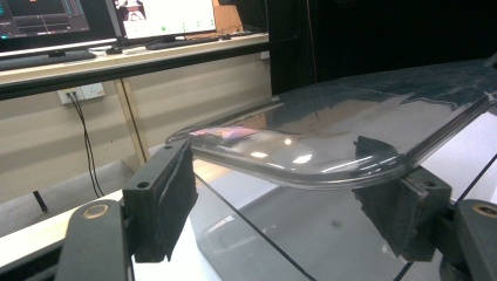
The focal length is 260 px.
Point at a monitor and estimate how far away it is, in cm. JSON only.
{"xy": [154, 20], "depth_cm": 149.6}
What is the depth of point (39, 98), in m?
1.03
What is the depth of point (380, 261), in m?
0.20
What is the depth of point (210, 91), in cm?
155.6
